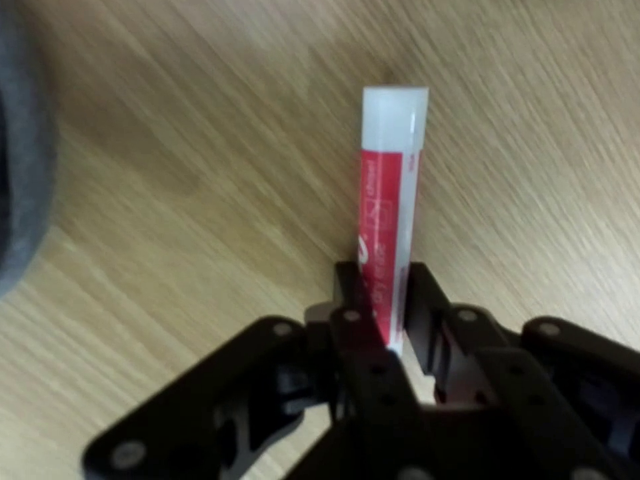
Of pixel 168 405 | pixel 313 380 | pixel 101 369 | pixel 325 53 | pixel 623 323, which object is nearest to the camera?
pixel 168 405

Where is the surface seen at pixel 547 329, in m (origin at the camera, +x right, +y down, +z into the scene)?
(0.055, 0.022, 0.124)

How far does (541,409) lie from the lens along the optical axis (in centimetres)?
8.9

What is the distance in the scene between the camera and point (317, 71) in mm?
146

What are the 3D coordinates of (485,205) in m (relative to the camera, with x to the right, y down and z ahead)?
(0.057, -0.012, 0.172)

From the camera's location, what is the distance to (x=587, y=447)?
0.255 feet

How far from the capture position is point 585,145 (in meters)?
0.17

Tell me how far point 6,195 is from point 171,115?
0.166 feet

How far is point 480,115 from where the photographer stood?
0.526 ft

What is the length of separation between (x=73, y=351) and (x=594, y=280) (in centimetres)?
19.2

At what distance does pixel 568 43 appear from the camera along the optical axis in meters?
0.16

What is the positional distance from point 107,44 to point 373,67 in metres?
0.08

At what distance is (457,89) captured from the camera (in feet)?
0.51

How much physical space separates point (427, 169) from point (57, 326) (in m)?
0.14

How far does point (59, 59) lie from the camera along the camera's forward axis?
5.20 inches

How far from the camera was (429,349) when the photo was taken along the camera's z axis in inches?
5.63

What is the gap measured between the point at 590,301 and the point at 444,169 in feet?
0.28

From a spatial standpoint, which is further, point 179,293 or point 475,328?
point 179,293

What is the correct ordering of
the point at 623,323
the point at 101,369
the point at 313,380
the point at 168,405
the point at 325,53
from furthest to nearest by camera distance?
the point at 623,323
the point at 101,369
the point at 325,53
the point at 313,380
the point at 168,405

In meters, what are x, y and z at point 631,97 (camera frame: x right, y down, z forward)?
(0.101, -0.047, 0.167)

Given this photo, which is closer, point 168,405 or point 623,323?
point 168,405

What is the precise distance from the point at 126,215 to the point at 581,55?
0.497 feet
